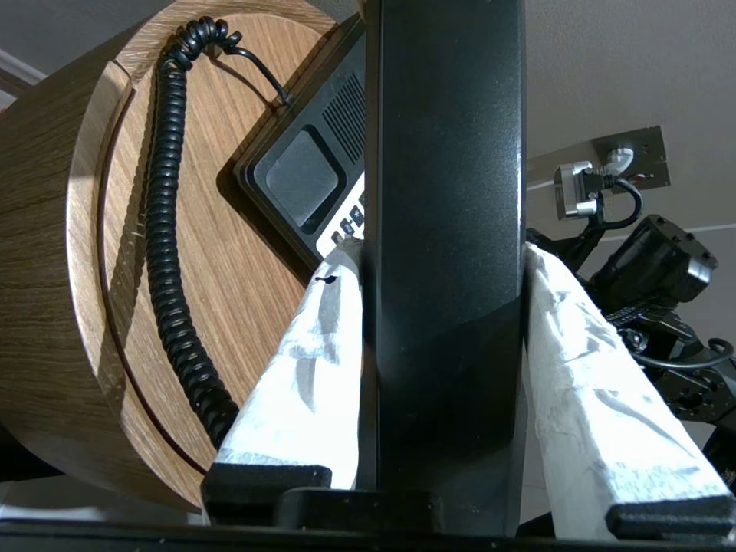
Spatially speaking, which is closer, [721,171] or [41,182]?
[41,182]

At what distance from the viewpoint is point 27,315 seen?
26.9 centimetres

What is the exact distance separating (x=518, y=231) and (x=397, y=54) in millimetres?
40

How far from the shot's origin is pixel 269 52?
34.6 cm

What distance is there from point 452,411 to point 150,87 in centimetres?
26.3

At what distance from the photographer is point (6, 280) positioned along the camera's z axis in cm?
27.6

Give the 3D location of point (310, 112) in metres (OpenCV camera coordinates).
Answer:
(-0.037, -0.109, 0.338)

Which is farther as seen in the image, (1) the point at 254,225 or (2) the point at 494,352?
(1) the point at 254,225

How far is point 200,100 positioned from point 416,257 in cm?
25.8

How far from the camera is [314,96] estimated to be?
340 millimetres

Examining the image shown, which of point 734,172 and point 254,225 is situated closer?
point 254,225

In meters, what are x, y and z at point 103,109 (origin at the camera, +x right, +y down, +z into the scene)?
(-0.133, -0.085, 0.263)

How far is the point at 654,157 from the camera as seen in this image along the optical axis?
695mm

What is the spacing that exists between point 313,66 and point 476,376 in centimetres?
31.6

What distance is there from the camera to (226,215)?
1.059 feet

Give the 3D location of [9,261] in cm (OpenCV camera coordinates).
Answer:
(-18.8, -0.8, 27.4)

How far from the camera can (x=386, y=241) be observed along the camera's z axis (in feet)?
0.323

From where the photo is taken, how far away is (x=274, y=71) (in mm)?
348

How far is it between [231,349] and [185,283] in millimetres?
52

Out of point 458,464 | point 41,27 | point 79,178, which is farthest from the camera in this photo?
point 41,27

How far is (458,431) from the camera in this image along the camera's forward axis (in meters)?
0.099

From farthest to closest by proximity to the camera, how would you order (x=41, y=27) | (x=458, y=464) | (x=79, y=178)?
(x=41, y=27)
(x=79, y=178)
(x=458, y=464)

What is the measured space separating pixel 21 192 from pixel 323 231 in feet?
0.557
